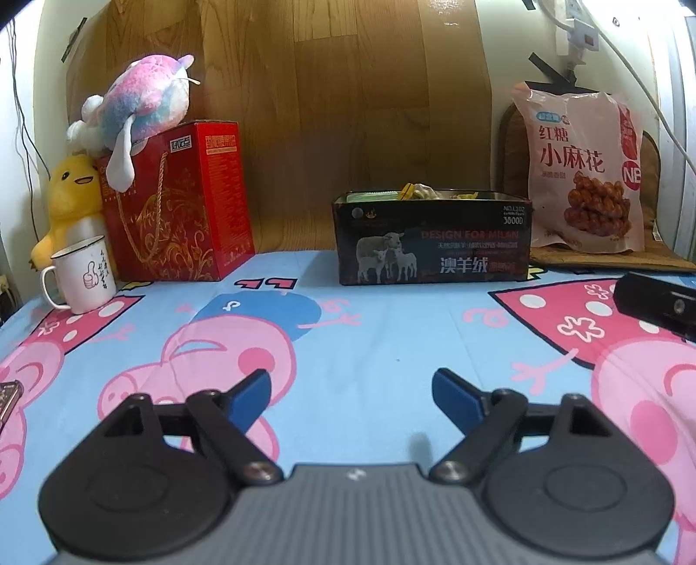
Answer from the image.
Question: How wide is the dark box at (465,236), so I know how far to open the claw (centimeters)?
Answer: 7.9 cm.

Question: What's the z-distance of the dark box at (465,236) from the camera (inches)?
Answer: 11.4 in.

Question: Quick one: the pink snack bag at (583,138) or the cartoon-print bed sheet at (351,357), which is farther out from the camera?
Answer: The pink snack bag.

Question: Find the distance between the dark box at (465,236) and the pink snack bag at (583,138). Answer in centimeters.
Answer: 25.1 cm.

